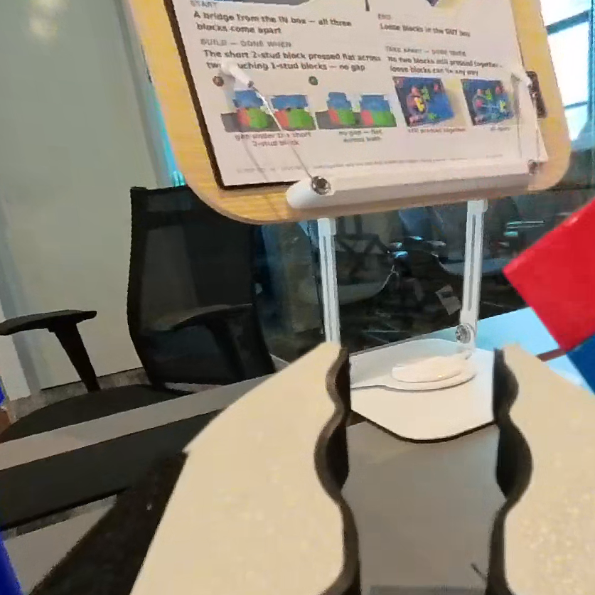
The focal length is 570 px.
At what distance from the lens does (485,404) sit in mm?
396

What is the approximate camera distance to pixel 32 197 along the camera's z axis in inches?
142.92

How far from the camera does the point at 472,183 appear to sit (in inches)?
17.32

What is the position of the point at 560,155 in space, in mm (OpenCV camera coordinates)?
(238, -122, 494)

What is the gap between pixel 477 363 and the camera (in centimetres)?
49.4

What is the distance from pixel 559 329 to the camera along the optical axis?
0.514 feet

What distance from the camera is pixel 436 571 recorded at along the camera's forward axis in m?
0.23

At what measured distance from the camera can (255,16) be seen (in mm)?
421

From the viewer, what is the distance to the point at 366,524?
0.28 metres

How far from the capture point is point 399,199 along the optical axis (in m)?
0.43
